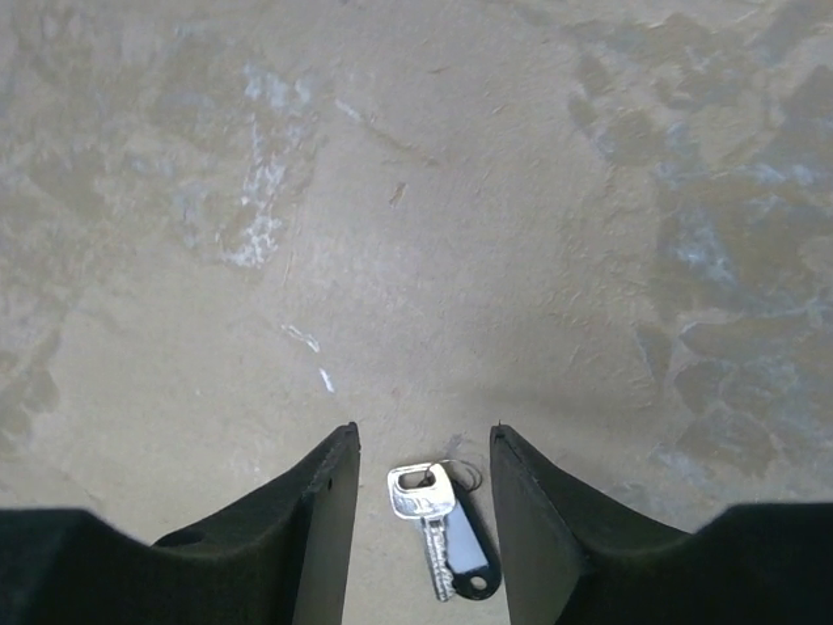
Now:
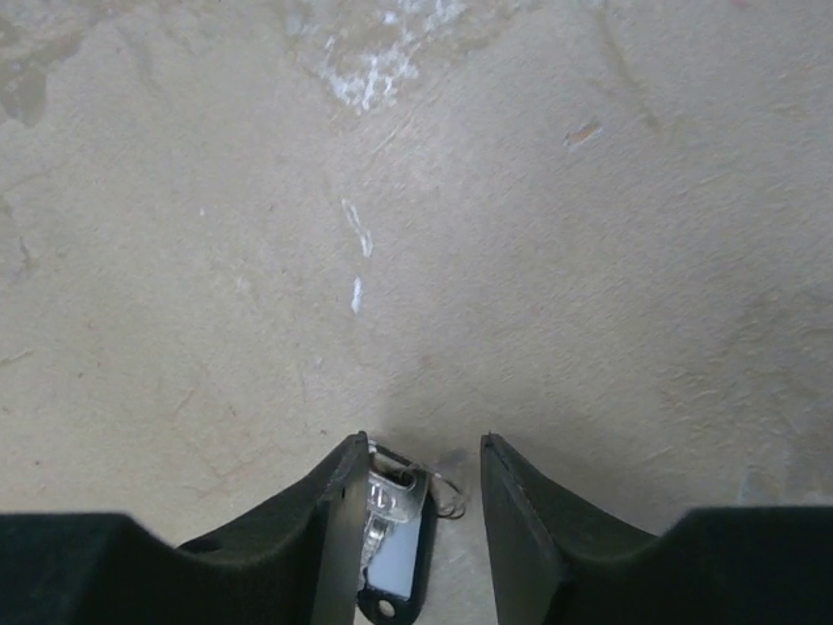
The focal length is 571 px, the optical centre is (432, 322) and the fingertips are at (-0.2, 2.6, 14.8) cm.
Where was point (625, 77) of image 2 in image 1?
[401, 148]
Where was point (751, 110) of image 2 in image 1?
[483, 122]
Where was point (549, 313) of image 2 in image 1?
[449, 312]
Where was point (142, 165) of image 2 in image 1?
[141, 387]
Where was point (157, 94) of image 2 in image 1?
[127, 335]
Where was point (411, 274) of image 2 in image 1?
[352, 344]
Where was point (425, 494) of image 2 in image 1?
[449, 482]
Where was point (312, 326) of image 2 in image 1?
[311, 419]
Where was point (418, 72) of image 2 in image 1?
[280, 221]
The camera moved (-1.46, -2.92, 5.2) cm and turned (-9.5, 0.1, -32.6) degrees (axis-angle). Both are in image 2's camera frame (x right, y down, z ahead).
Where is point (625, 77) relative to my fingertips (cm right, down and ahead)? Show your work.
In image 1: (401, 148)
Lens distortion: small
Corrected for the turn = (401, 148) rotated by (9.5, -0.1, 32.6) degrees = (531, 55)
Shift in x = 531 - 625 = -94 px
Pixels from centre = 531 - 432 = 99 px
Depth = (focal length * move right - pixels from centre * move ahead) / shift = (571 * (-1.46) - 99 * 5.2) / (-94) = (-833.66 - 514.8) / (-94) = -1348.46 / (-94) = 14.3 cm
Right of the camera = (x - centre x) * depth / focal length = (625 - 432) * 14.3 / 571 = 4.8 cm
Down from the camera = (y - centre y) * depth / focal length = (77 - 322) * 14.3 / 571 = -6.1 cm
From the fingertips = (right, down, depth) - fingertips = (4.8, -6.1, 14.3) - (-0.2, 2.6, 14.8) = (5.0, -8.7, -0.5) cm
Between the fingers? no
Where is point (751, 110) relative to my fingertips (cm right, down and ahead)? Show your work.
In image 1: (483, 122)
Lens distortion: small
Corrected for the turn = (483, 122) rotated by (9.5, -0.1, 32.6) degrees = (619, 78)
Shift in x = 619 - 751 = -132 px
Pixels from centre = 619 - 432 = 187 px
Depth = (focal length * move right - pixels from centre * move ahead) / shift = (571 * (-1.46) - 187 * 5.2) / (-132) = (-833.66 - 972.4) / (-132) = -1806.06 / (-132) = 13.7 cm
Right of the camera = (x - centre x) * depth / focal length = (751 - 432) * 13.7 / 571 = 7.7 cm
Down from the camera = (y - centre y) * depth / focal length = (110 - 322) * 13.7 / 571 = -5.1 cm
From the fingertips = (right, down, depth) - fingertips = (7.7, -5.1, 13.7) - (-0.2, 2.6, 14.8) = (7.9, -7.7, -1.1) cm
Between the fingers? no
